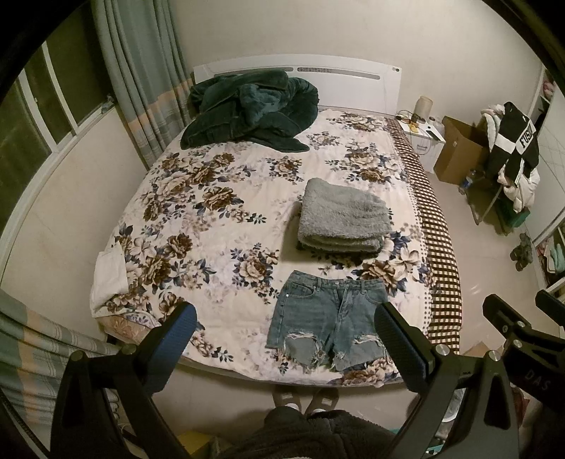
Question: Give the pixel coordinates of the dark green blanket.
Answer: (247, 113)

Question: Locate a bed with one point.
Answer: (219, 219)

